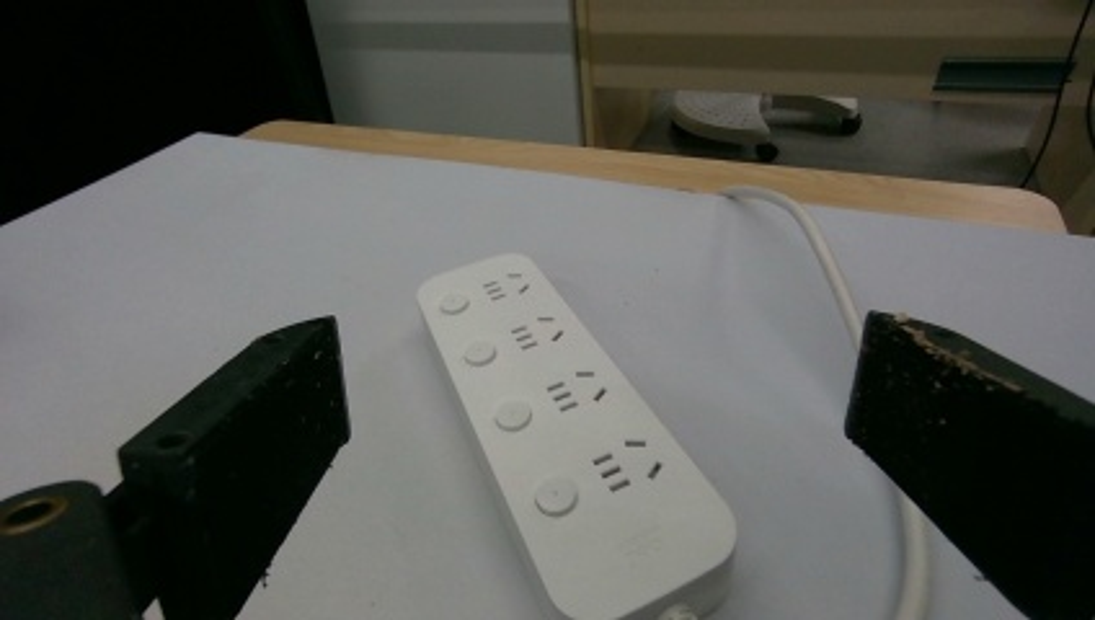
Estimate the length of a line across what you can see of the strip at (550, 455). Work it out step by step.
Physical span ≈ 6.6 cm
Edges: (496, 483), (646, 408)
Apparent span = √((646 - 496)² + (483 - 408)²) = 168 px
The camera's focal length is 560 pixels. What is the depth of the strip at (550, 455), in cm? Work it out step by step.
Depth = focal length × physical span / apparent span = 560 × 6.6 / 168 = 22.0 cm
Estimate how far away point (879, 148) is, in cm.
169.1
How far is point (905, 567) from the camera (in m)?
0.188
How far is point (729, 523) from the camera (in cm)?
18.3
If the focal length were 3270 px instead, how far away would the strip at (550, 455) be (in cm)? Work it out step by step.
Depth = focal length × physical span / apparent span = 3270 × 6.6 / 168 = 128.5 cm
